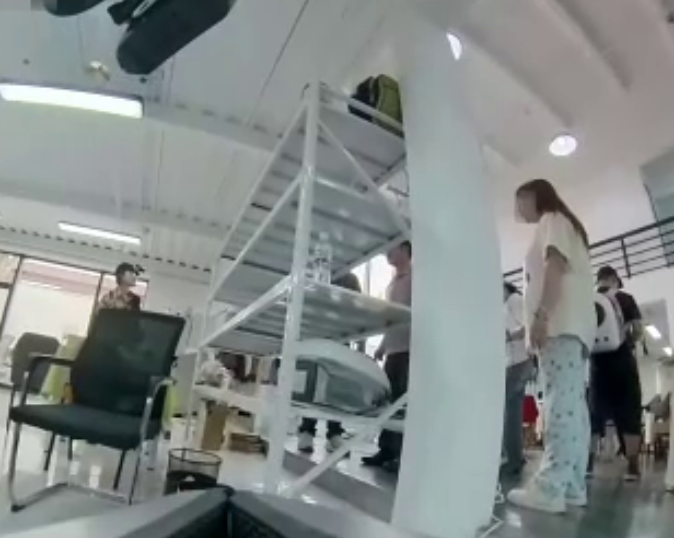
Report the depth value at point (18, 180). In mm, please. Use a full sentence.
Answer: Point (18, 180) lies at roughly 3099 mm from the camera.
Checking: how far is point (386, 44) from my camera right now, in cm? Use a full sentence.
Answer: Point (386, 44) appears at a camera distance of 198.9 cm.
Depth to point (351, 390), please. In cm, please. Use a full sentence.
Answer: Measured from the camera, point (351, 390) is 104.6 cm away.
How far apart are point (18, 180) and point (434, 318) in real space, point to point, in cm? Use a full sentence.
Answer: Between point (18, 180) and point (434, 318), the distance is 503.8 cm.
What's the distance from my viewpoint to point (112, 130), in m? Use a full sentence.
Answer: Relative to the camera, point (112, 130) sits at a depth of 2.744 m.
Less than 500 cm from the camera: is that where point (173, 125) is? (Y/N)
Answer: Y
